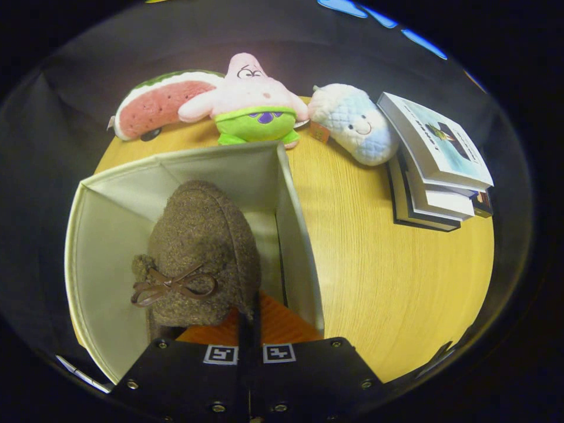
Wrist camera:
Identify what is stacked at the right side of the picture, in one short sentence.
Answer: It is a stack of books.
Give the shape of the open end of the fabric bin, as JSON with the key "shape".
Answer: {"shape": "square"}
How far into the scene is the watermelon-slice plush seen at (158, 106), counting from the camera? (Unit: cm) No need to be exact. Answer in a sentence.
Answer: Its depth is about 26 cm.
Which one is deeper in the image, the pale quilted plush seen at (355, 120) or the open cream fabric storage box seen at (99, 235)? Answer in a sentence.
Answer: The pale quilted plush is further.
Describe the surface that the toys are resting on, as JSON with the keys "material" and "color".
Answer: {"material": "wood", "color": "light brown"}
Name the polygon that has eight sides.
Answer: An octagon
